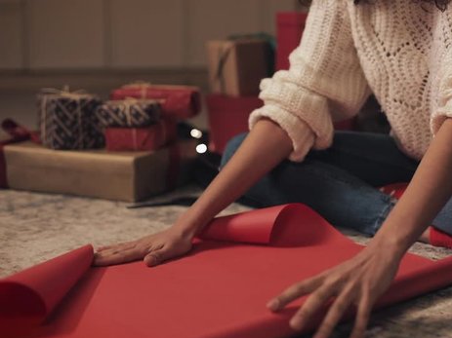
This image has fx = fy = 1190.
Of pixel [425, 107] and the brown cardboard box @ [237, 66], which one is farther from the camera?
brown cardboard box @ [237, 66]
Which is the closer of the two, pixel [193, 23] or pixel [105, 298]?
pixel [105, 298]
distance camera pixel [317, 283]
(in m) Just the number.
1.71
